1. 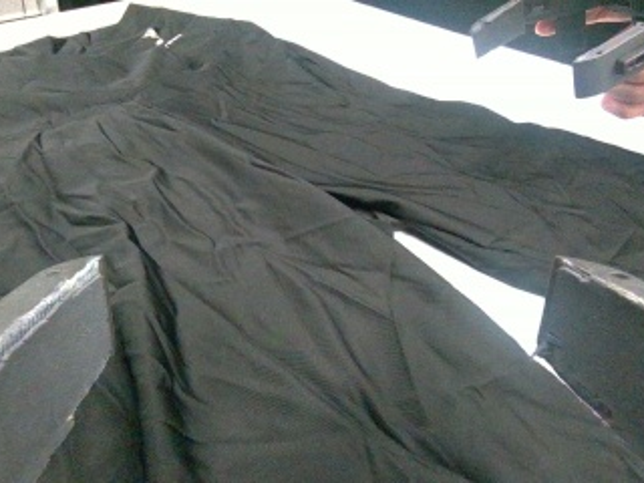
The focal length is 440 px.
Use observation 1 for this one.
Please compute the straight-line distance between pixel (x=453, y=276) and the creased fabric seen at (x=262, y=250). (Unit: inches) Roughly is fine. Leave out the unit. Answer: 4
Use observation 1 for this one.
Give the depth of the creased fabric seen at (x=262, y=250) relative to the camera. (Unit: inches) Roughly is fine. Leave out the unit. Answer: 8
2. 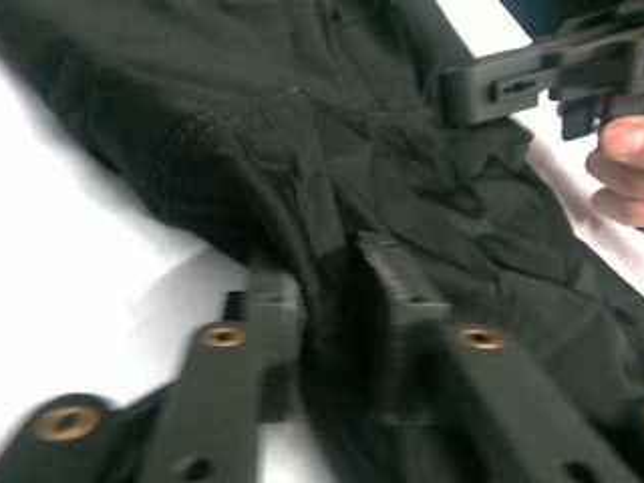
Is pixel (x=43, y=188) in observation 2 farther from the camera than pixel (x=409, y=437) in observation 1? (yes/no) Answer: No.
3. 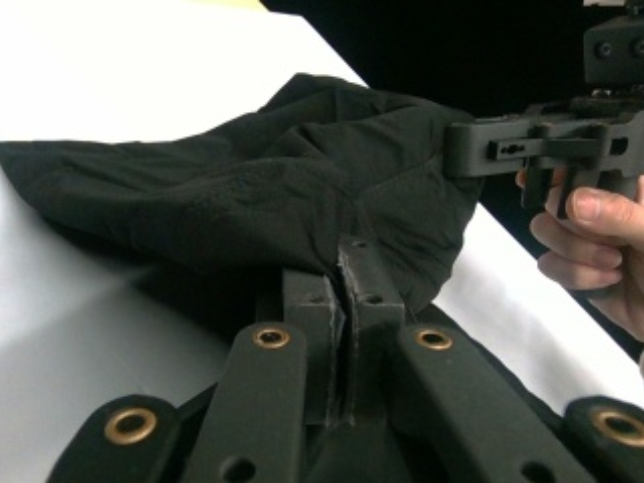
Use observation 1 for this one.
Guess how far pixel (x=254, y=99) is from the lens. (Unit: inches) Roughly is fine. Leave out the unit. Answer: 13
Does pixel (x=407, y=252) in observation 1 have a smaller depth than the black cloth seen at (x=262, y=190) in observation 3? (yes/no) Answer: No.
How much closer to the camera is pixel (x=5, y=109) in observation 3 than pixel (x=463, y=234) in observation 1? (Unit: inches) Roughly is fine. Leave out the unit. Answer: 3
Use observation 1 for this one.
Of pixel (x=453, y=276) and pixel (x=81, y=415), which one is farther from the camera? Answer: pixel (x=453, y=276)
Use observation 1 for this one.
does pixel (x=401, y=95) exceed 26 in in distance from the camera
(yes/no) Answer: No.
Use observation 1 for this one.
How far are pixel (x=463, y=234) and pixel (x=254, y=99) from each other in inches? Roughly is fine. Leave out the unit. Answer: 7
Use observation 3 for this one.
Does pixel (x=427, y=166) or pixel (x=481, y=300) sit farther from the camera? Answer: pixel (x=481, y=300)
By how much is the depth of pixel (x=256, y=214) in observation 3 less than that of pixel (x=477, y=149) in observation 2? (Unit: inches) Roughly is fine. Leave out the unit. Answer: 4
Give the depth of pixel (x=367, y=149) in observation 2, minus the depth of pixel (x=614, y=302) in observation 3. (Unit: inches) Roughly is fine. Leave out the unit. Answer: -5
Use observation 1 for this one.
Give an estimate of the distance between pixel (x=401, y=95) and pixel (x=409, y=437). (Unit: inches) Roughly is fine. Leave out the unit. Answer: 11
